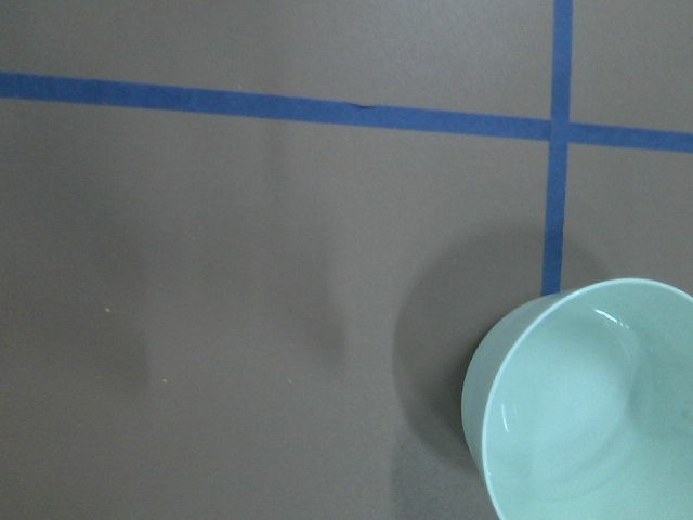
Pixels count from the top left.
Q1. Which has the larger distance to the camera, the spot at x=247, y=39 or the spot at x=592, y=415?
A1. the spot at x=592, y=415

Q2. Which has the larger distance to the camera, the spot at x=532, y=47 or the spot at x=29, y=379?
A2. the spot at x=532, y=47

Q3. Estimate, in the real 3D scene, the distance from the spot at x=318, y=374 to the spot at x=247, y=39. Answer in cm.
A3. roughly 14.6 cm

